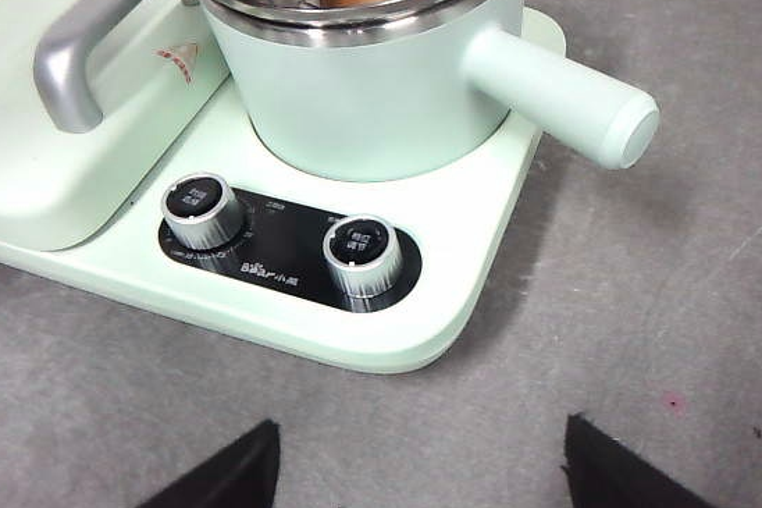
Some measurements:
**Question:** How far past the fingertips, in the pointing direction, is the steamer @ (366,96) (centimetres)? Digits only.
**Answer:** 18.4

